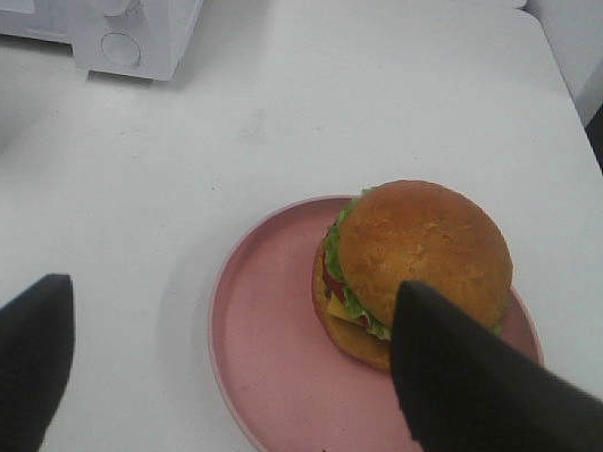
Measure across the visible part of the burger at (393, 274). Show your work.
Physical span ≈ 11.8 cm
Edge pixels: (313, 301), (504, 238)
Apparent span = √((504 − 313)² + (301 − 238)²) = 201 px
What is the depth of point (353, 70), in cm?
57.3
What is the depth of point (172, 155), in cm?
48.2
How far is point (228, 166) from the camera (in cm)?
47.7
